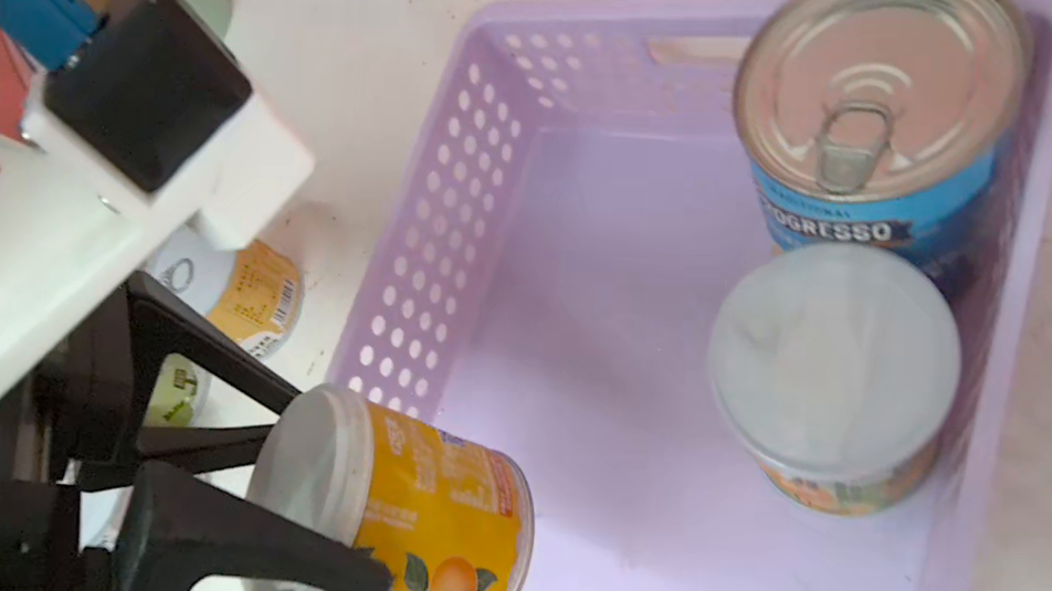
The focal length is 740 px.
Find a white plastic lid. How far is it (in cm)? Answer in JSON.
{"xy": [833, 358], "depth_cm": 24.5}
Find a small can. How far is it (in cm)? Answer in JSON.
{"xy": [885, 67], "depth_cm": 24.4}
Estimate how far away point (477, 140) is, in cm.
39.7
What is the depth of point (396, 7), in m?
0.54
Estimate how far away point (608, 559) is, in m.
0.34
